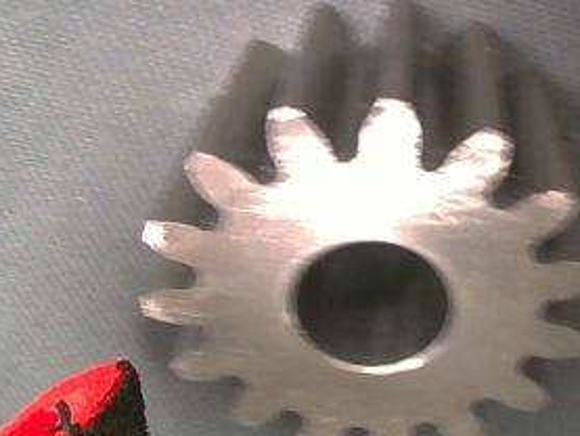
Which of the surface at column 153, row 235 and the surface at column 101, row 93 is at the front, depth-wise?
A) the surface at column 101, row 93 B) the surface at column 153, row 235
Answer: B
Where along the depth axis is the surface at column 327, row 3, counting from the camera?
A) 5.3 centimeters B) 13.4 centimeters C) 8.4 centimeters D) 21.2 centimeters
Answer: C
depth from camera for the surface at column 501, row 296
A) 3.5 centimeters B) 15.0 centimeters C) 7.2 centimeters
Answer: C
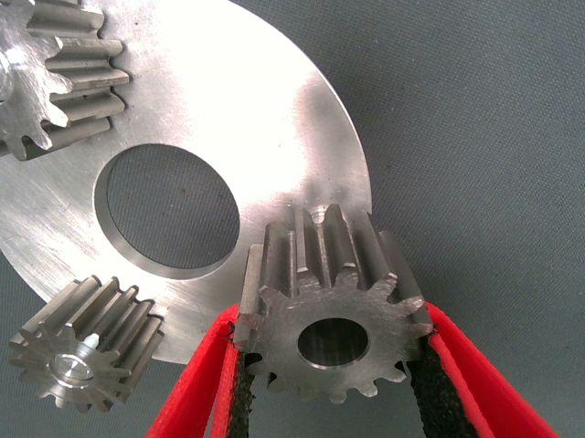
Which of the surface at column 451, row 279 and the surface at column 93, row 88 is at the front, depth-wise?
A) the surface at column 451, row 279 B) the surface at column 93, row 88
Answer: B
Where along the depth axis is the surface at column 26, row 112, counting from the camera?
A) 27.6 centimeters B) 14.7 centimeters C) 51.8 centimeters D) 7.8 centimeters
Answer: D
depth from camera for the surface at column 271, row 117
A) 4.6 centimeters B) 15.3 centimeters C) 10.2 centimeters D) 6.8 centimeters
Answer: C
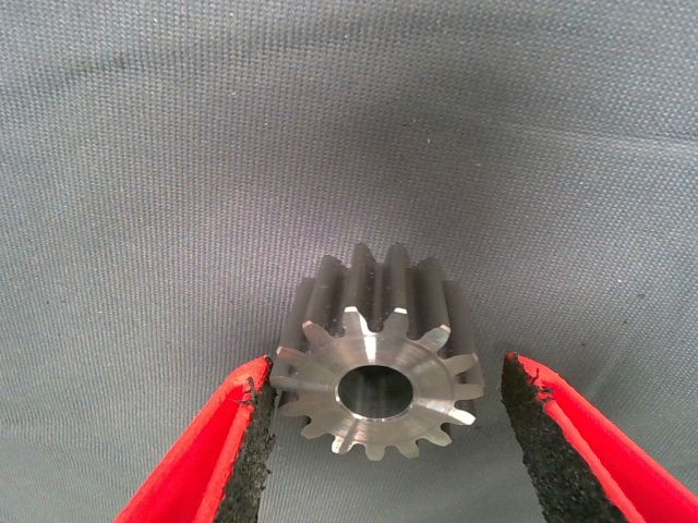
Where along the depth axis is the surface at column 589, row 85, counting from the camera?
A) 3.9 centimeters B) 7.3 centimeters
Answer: B
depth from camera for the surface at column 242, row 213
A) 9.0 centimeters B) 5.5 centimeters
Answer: A
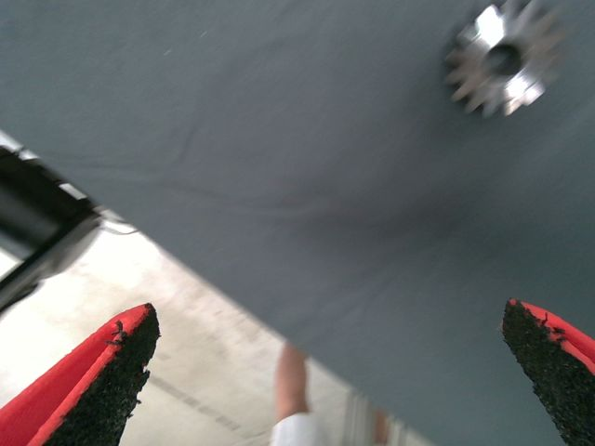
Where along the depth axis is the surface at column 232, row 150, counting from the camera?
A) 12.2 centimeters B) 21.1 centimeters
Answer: B
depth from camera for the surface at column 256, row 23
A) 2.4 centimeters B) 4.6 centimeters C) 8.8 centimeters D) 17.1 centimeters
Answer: D
